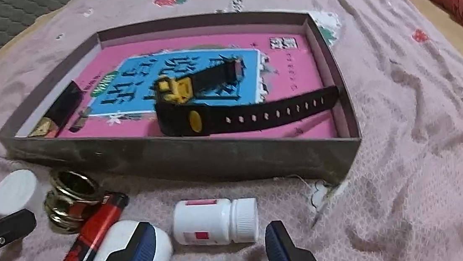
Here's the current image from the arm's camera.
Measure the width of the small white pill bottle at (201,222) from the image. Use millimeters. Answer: 26mm
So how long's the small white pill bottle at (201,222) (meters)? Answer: 0.047m
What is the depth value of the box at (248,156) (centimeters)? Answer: 14.6cm
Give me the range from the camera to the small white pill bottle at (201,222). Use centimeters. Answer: 13.9cm
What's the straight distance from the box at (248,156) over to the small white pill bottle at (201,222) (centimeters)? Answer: 4.6cm
